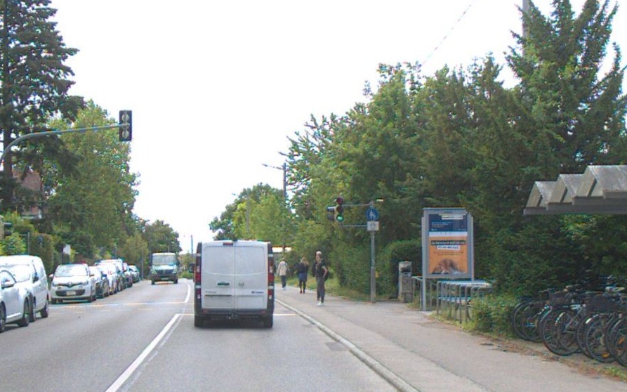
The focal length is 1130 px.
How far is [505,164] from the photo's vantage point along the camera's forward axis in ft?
74.0

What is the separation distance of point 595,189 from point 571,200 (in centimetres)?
105

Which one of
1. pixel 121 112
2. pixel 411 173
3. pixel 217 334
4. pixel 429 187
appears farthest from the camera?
pixel 411 173

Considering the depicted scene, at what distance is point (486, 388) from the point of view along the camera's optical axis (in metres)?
13.4

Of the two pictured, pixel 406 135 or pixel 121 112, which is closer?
pixel 121 112

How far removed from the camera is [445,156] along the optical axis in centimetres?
3512

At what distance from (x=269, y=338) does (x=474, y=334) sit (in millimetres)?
4187

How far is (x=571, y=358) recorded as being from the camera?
17.2 m

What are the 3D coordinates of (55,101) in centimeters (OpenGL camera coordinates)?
(-1802, 625, -7878)

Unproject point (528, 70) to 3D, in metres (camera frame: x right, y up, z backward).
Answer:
(4.47, 2.49, -24.00)

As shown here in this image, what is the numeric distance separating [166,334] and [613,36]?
1097 centimetres

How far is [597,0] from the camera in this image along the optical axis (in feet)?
77.7

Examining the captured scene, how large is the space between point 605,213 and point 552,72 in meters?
3.61

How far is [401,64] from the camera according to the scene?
4809 cm

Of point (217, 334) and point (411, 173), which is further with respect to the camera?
point (411, 173)

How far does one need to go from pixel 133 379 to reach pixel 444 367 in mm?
4490

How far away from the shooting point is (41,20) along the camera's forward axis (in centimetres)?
7904

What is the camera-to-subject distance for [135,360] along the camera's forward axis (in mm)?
16997

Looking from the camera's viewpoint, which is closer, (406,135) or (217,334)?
(217,334)

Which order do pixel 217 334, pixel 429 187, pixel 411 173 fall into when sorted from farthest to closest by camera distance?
pixel 411 173, pixel 429 187, pixel 217 334

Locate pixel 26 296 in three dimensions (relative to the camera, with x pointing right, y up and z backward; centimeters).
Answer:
(-717, -239, -2798)

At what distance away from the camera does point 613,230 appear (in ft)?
67.1

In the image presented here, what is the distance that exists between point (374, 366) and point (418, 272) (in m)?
25.7
